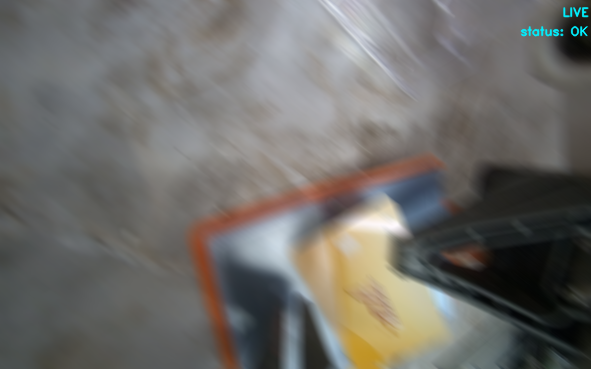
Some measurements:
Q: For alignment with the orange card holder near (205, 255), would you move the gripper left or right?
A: left
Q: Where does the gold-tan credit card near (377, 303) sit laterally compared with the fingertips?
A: 4.5 centimetres to the right
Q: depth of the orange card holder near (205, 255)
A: about 8.9 centimetres
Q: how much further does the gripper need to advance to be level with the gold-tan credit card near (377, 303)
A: about 1.1 centimetres
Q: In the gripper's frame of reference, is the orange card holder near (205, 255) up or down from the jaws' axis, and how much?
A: 2.6 centimetres up
